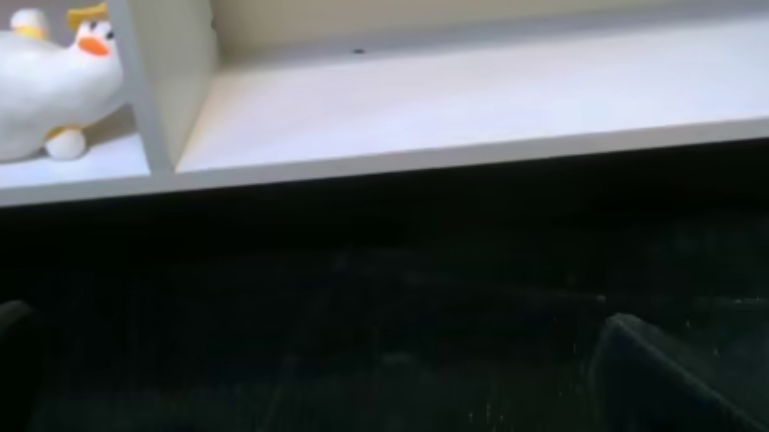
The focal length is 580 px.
Question: Gripper needs to go left or right to reach the white duck plush?
Answer: left

Question: remaining gripper advance to the white duck plush? Measure in inches.
Answer: ~8.8 in

